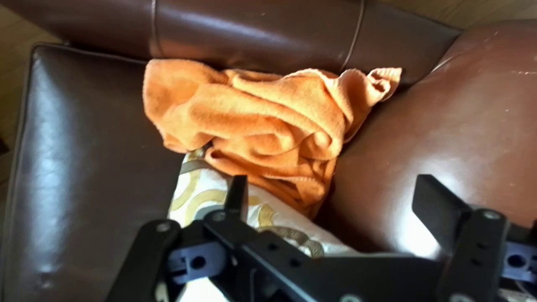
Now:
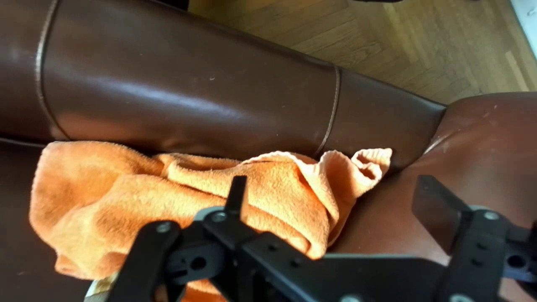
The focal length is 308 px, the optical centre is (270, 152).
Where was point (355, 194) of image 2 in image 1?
[369, 104]
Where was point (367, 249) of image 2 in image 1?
[373, 144]
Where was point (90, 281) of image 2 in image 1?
[184, 154]
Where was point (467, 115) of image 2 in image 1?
[472, 40]
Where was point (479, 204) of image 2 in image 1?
[458, 112]
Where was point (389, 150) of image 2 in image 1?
[400, 69]
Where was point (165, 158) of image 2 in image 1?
[229, 72]
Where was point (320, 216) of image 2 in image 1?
[338, 117]
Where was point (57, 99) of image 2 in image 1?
[162, 30]
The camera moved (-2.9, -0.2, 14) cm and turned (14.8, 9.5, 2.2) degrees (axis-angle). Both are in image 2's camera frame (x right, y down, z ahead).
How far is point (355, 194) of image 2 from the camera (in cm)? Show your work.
Same point in image 1: (369, 104)
Lens distortion: small
Without the rotation = (369, 104) rotated by (-14.8, -9.5, -2.2) degrees = (314, 182)
Disparity in x = 314 - 355 = -41 px
Pixels from centre = 314 - 270 = 44 px
Depth = (focal length * move right - pixels from centre * move ahead) / disparity = (308 * (-2.9) - 44 * 14) / (-41) = (-893.2 - 616) / (-41) = -1509.2 / (-41) = 36.8 cm
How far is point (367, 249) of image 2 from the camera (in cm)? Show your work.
Same point in image 1: (373, 144)
Lens distortion: small
Without the rotation = (373, 144) rotated by (-14.8, -9.5, -2.2) degrees = (321, 221)
Disparity in x = 321 - 367 = -46 px
Pixels from centre = 321 - 270 = 51 px
Depth = (focal length * move right - pixels from centre * move ahead) / disparity = (308 * (-2.9) - 51 * 14) / (-46) = (-893.2 - 714) / (-46) = -1607.2 / (-46) = 34.9 cm
